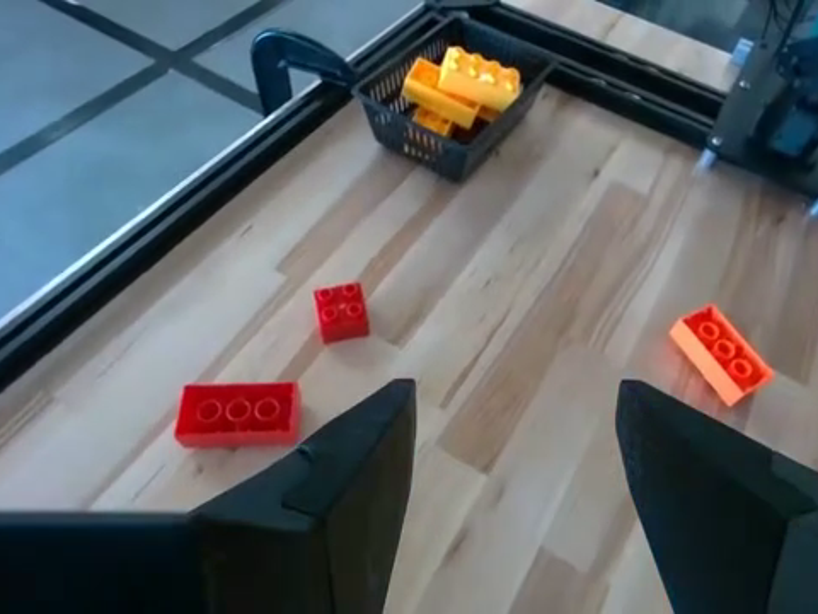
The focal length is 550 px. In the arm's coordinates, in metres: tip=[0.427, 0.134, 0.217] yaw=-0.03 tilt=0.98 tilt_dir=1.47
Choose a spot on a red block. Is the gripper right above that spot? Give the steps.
Red block: at (236, 415)
Where the gripper would land: (455, 597)
Error right in the picture ≈ -0.131 m
Error up in the picture ≈ 0.091 m
Picture right, in the arm's axes = (cos(yaw), sin(yaw)) = (cos(-0.03), sin(-0.03)) = (1.000, -0.030)
Picture up, in the arm's axes = (-sin(yaw), cos(yaw)) = (0.030, 1.000)
Move = error right × picture right + error up × picture up = -0.131 × (1.000, -0.030) + 0.091 × (0.030, 1.000) = (-0.128, 0.095) m
Goal = tip + move = (0.427, 0.134) + (-0.128, 0.095) = (0.299, 0.229) m
Length of the move = √((-0.128)² + 0.095²) = 0.159 m
Lined up (within 0.02 m)? 0.159 ≥ 0.02, so no
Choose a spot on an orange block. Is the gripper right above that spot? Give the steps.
Orange block: at (704, 335)
Where the gripper would land: (455, 597)
Error right in the picture ≈ 0.164 m
Error up in the picture ≈ 0.158 m
Picture right, in the arm's axes = (cos(yaw), sin(yaw)) = (cos(-0.03), sin(-0.03)) = (1.000, -0.030)
Picture up, in the arm's axes = (-sin(yaw), cos(yaw)) = (0.030, 1.000)
Move = error right × picture right + error up × picture up = 0.164 × (1.000, -0.030) + 0.158 × (0.030, 1.000) = (0.169, 0.153) m
Goal = tip + move = (0.427, 0.134) + (0.169, 0.153) = (0.596, 0.287) m
Length of the move = √(0.169² + 0.153²) = 0.228 m
Lined up (within 0.02 m)? 0.228 ≥ 0.02, so no
